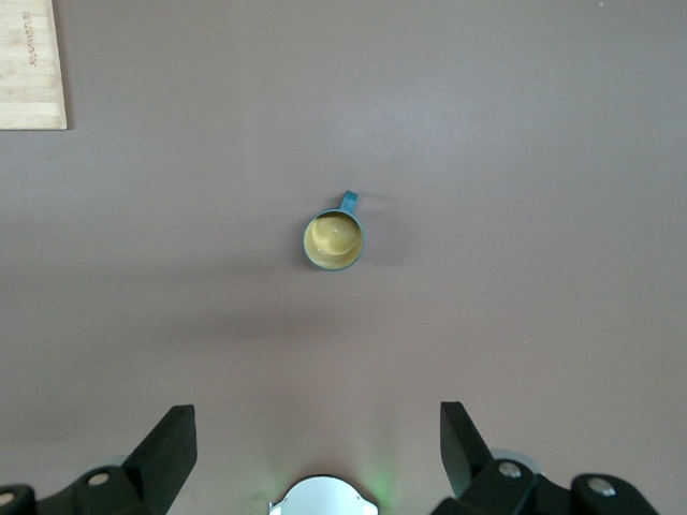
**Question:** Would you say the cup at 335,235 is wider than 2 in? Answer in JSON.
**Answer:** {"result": true}

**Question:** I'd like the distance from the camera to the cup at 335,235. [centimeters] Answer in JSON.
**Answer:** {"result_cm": 62.8}

